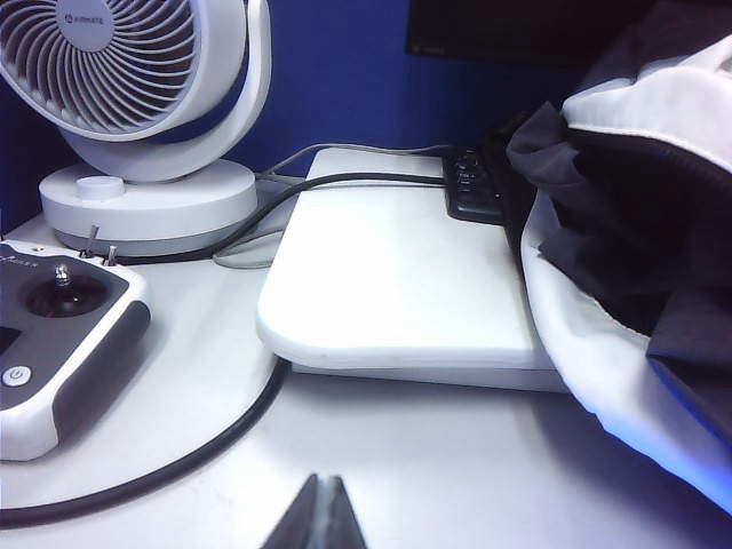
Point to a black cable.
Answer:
(195, 458)

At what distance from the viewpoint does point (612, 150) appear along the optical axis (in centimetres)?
27.8

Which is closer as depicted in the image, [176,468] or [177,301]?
[176,468]

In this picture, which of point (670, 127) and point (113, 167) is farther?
point (113, 167)

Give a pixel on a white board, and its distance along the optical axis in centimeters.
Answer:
[395,286], 37.2 centimeters

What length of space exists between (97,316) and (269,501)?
0.512 ft

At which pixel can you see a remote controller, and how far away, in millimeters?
(57, 343), 298 millimeters

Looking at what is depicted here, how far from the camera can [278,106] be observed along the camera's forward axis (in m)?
0.713

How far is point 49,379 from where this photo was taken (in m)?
0.277

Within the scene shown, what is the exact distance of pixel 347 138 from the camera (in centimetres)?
73.0

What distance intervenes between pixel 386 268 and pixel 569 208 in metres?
0.136

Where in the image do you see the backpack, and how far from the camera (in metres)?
(595, 366), 0.261 metres

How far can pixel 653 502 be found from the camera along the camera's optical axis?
290mm

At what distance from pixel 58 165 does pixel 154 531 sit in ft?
1.638

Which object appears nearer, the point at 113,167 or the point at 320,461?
the point at 320,461

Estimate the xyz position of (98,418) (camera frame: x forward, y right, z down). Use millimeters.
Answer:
(312, -166, 85)

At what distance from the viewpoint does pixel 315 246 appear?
41.8cm

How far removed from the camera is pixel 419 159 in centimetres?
69.0

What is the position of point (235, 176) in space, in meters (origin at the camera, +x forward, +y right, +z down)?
(0.559, -0.151, -0.107)

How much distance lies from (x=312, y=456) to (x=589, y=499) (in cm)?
15.6

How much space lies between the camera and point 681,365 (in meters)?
0.222
